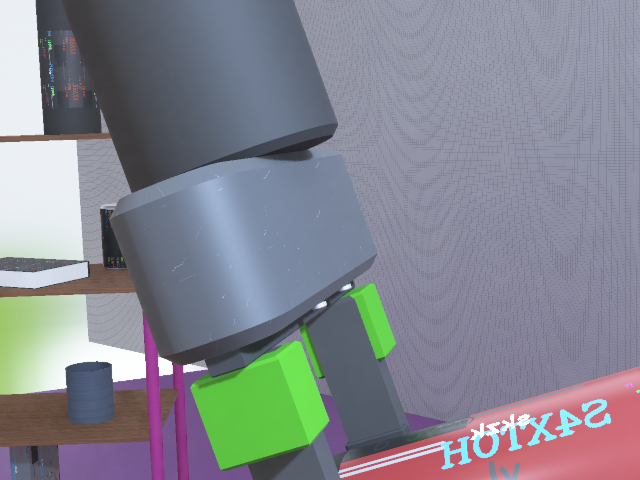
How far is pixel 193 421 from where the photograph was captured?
163.40 inches

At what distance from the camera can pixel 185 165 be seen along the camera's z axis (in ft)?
1.026

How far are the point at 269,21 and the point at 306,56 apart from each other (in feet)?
0.061

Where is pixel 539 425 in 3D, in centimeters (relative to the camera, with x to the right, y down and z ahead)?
(6.7, 5.6, 31.4)

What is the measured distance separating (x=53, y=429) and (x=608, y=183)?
7.588 ft

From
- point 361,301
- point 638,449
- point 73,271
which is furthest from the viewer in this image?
point 73,271

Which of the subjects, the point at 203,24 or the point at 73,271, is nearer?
the point at 203,24

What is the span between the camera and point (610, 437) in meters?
0.300

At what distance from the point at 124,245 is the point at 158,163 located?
0.139 ft

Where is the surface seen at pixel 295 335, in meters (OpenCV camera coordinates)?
(-0.108, 0.423, 4.582)

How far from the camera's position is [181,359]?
283 mm

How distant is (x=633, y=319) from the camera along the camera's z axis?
3428 mm

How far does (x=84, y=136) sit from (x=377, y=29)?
8.771 ft

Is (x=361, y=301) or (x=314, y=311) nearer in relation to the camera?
(x=314, y=311)

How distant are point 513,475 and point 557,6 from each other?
3392 millimetres

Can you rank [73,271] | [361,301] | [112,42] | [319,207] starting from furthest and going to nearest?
[73,271]
[361,301]
[319,207]
[112,42]

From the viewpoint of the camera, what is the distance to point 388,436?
38.4cm

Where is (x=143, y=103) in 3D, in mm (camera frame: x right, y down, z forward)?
(-54, -42, 315)

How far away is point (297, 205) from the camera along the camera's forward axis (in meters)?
0.324

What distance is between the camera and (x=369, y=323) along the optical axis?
0.384m

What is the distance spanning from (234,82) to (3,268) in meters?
1.404

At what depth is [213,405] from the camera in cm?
29.0

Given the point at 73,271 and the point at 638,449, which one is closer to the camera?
the point at 638,449
